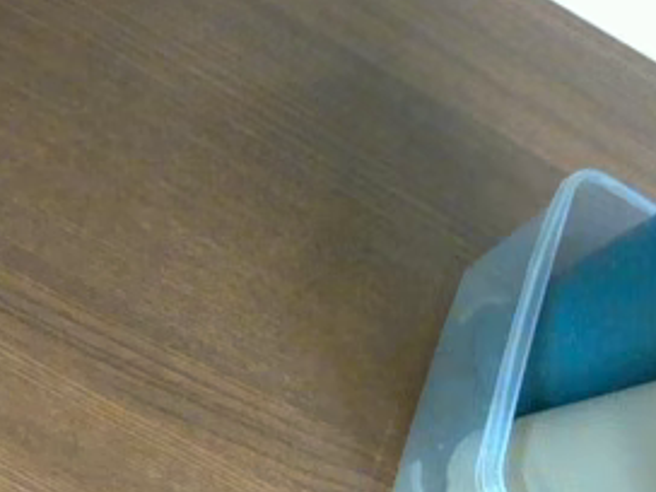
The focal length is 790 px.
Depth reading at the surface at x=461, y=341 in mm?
419 millimeters from the camera.

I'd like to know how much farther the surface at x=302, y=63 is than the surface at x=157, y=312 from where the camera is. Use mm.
Something like 113 millimeters.

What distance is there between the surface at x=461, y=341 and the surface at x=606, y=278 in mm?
I'd say 75 millimeters.

